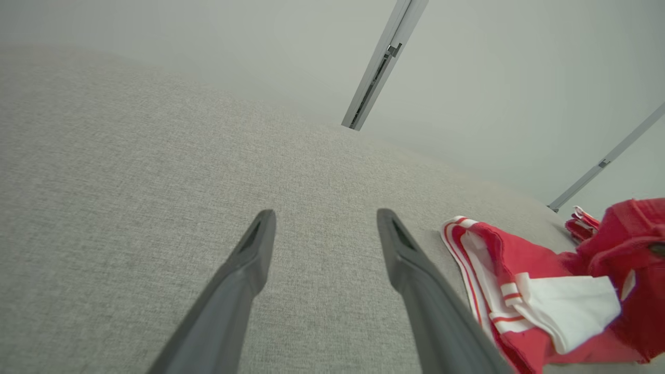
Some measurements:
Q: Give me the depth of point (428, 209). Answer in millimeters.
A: 310 millimeters.
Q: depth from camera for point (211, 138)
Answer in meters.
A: Roughly 0.251 meters.
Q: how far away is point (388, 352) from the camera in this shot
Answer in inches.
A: Roughly 6.5 inches.
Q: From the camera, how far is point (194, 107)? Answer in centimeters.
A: Around 29.0 centimeters.
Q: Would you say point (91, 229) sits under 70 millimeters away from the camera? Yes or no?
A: No
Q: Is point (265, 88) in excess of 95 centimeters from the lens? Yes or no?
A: No
